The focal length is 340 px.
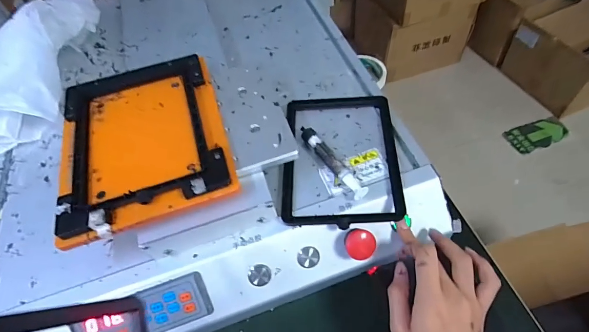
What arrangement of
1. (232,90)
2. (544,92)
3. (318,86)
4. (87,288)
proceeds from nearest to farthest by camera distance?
(87,288) < (232,90) < (318,86) < (544,92)

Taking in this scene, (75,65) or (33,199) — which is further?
(75,65)

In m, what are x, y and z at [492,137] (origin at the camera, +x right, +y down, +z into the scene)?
(0.873, -0.123, 1.441)

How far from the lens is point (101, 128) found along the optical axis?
14.33 inches

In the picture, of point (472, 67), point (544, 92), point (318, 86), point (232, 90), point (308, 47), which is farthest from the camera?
point (472, 67)

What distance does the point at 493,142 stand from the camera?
1.421 meters

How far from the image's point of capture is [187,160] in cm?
32.6

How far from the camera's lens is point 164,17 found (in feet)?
1.677

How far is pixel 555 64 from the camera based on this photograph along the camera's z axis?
4.410ft

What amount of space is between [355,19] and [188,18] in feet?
4.908

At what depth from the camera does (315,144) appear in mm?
363

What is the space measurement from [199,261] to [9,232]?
0.675 feet

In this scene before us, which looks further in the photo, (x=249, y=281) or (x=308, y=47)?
(x=308, y=47)

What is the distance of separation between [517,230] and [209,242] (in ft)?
4.176

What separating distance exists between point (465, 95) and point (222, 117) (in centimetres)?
154.3

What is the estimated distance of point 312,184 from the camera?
35.2 cm

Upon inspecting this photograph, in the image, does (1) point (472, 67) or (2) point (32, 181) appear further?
(1) point (472, 67)

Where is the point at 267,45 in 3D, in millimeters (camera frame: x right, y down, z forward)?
(-37, -169, 500)

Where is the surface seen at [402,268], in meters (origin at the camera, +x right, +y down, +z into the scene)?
(0.101, 0.095, 0.304)

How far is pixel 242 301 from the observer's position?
32.2cm

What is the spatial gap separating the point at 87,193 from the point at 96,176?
20 millimetres

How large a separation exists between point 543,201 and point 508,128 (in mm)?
442

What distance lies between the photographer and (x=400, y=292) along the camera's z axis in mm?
290
